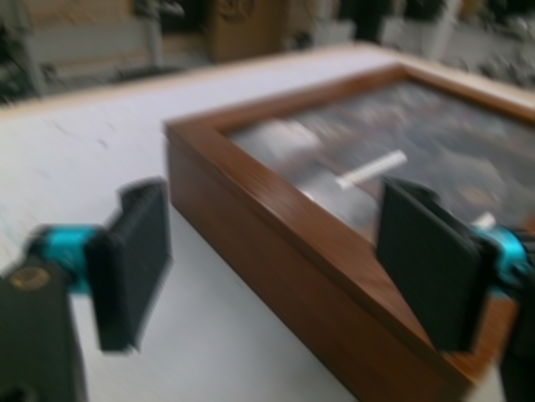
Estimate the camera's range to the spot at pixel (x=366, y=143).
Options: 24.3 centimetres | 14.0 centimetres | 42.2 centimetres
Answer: 24.3 centimetres
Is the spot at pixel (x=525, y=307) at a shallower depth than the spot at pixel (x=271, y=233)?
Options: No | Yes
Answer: Yes
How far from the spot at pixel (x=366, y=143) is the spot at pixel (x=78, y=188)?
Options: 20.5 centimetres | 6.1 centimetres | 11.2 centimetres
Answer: 20.5 centimetres
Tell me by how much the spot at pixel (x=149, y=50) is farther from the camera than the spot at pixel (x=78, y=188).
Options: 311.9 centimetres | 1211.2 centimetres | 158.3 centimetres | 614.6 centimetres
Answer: 158.3 centimetres
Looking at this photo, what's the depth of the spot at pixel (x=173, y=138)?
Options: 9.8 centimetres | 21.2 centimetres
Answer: 21.2 centimetres
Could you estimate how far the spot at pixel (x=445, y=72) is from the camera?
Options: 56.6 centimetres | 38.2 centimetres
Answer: 56.6 centimetres
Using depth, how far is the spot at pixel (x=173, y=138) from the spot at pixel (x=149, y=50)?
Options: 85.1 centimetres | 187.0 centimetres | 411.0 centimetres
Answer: 187.0 centimetres
